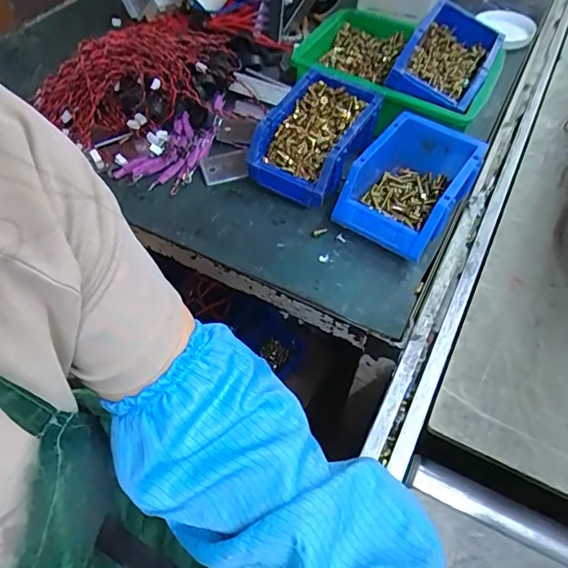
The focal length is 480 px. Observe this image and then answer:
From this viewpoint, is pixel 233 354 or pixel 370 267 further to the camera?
pixel 370 267

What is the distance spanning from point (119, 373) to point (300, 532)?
134 mm

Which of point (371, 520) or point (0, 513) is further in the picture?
point (371, 520)

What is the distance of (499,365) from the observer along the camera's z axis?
1.555 ft

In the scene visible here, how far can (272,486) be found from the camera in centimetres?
28.6

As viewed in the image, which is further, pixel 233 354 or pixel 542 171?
pixel 542 171

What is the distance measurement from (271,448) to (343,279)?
251mm

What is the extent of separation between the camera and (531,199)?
0.607 meters

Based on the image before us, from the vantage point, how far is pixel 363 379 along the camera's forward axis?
533mm

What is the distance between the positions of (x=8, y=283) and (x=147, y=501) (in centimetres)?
15.8

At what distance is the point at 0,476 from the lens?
220 mm

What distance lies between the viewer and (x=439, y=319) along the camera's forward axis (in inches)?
19.75

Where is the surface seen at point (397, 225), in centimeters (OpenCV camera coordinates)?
(11.9, -6.1, 49.9)

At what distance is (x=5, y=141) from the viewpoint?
0.209m

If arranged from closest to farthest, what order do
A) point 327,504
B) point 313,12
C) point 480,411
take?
point 327,504 < point 480,411 < point 313,12

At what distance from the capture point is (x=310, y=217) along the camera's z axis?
55.3 cm

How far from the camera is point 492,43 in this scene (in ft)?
2.084

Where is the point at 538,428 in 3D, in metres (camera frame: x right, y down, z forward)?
(0.233, 0.132, 0.436)

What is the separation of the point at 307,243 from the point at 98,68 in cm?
33.3

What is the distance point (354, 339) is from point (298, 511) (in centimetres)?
23.7

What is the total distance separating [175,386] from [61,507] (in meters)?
0.081

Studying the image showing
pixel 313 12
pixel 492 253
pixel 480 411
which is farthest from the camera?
pixel 313 12

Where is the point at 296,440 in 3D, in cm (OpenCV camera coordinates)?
(0.8, 10.0, 30.5)
